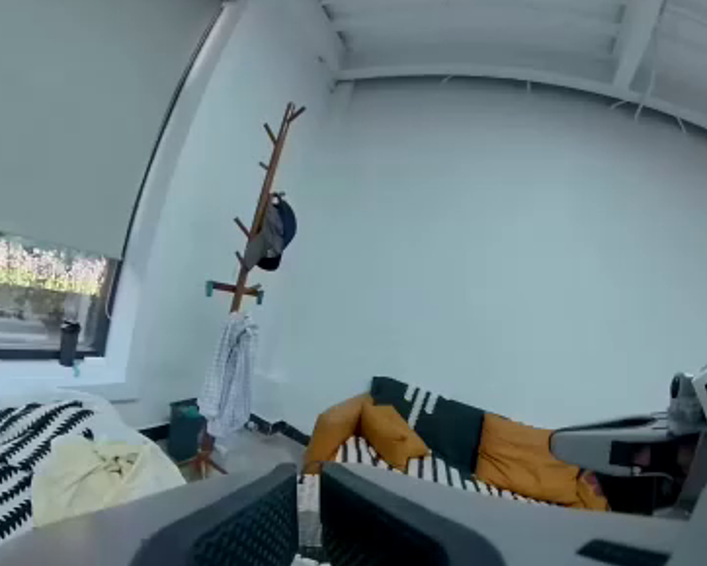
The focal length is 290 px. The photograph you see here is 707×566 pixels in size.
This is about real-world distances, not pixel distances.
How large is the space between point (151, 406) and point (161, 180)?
1120 mm

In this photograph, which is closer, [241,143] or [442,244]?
[241,143]

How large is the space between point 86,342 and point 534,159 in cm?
270.4

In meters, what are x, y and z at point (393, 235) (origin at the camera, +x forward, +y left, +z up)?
(1.848, -0.250, 0.299)

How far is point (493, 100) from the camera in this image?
1797 millimetres

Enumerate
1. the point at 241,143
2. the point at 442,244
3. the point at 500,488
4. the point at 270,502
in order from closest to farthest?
the point at 270,502, the point at 500,488, the point at 241,143, the point at 442,244

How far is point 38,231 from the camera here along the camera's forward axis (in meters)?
0.750

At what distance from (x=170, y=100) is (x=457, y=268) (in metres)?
1.771

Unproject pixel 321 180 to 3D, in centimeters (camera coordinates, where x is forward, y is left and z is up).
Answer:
(209.6, 22.0, 74.8)

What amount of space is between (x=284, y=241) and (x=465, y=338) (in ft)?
3.661

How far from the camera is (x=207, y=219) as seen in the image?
4.431 feet

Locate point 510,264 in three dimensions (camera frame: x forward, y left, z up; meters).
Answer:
(1.596, -0.878, 0.116)

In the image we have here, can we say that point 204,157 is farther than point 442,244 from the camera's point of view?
No

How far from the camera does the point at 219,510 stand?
5.7cm

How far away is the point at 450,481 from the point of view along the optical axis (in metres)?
1.096

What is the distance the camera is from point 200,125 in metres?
1.193

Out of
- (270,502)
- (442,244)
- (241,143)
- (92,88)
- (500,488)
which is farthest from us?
(442,244)

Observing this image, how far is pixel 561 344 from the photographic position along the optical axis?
1425 millimetres

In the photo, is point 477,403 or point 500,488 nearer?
point 500,488

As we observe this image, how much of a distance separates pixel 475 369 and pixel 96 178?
2.070m

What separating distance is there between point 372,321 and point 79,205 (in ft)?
5.331

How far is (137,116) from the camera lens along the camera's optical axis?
1.058 m

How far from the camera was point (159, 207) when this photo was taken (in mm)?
1118
